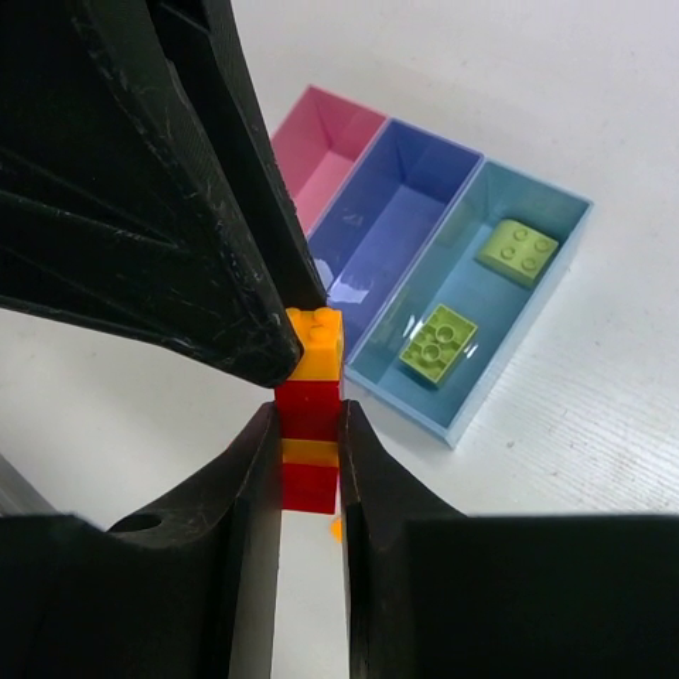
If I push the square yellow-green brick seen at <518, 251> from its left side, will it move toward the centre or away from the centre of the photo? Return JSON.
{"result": "away from the centre"}
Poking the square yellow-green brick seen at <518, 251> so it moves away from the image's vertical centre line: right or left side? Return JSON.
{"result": "left"}
